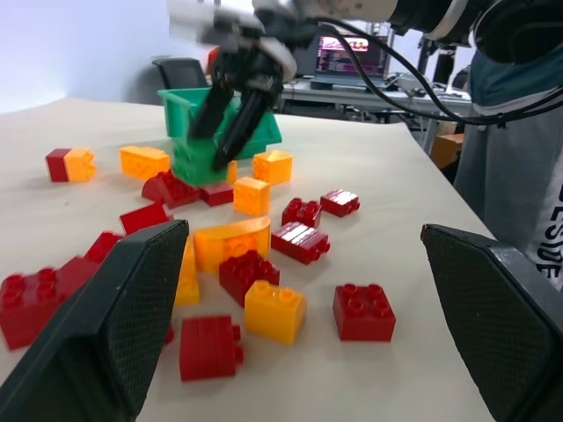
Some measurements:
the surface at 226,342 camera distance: 0.17 m
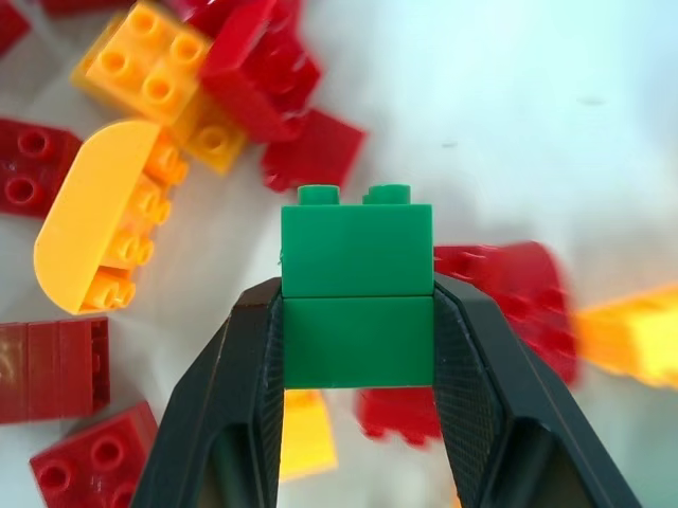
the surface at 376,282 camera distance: 0.09 m
